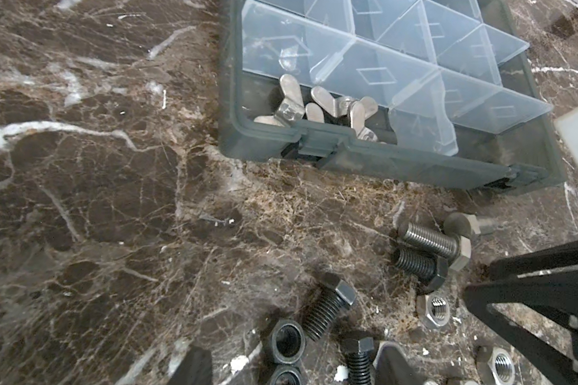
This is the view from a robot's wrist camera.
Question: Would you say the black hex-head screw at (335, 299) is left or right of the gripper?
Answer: right

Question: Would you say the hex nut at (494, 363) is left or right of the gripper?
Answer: right

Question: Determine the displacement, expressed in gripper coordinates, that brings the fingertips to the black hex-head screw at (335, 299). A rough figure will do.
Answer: 25 millimetres to the right; 66 millimetres down; 87 millimetres forward

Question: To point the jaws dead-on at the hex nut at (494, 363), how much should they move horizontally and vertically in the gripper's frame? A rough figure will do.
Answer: 141 millimetres to the right; 137 millimetres down

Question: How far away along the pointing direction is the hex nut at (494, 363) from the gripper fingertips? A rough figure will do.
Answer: approximately 100 millimetres

